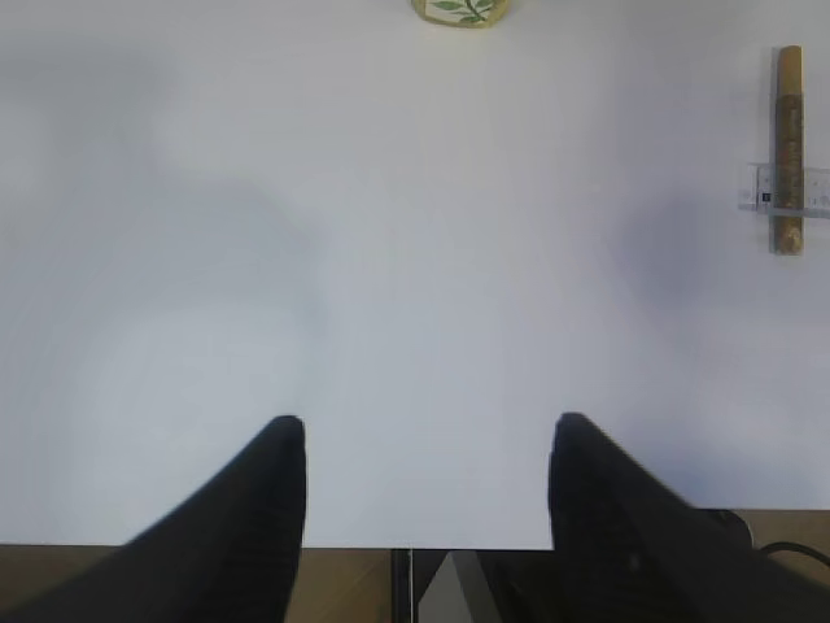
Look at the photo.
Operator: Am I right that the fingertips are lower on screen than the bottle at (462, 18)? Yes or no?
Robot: Yes.
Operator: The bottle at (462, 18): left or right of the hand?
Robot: Right, no doubt.
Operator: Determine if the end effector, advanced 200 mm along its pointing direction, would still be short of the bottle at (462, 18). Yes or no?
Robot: yes
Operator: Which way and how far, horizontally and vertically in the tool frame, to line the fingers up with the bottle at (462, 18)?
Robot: Shift 24 mm to the right and 87 mm up.
